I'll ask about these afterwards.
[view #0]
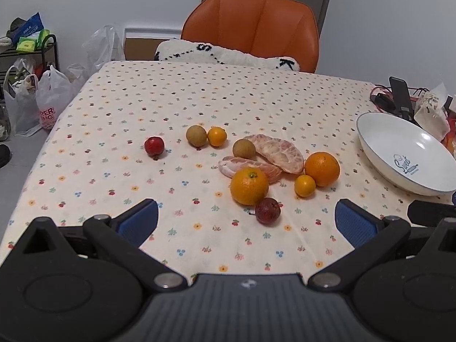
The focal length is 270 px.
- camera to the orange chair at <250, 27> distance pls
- 90.5cm.
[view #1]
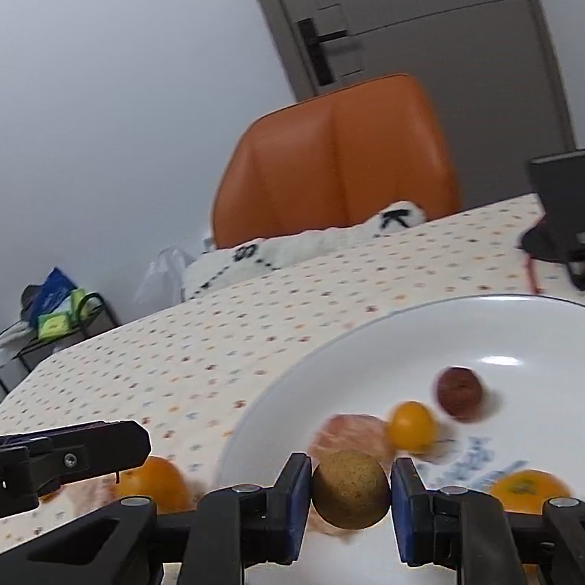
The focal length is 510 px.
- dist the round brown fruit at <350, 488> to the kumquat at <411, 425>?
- 11.8cm.
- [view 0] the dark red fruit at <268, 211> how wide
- 2.4cm.
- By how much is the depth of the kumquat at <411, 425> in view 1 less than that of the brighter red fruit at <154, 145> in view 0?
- 6.0cm.
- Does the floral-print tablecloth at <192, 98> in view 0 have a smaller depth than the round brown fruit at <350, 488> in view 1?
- No.
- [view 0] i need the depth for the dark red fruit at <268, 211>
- 24.9cm.
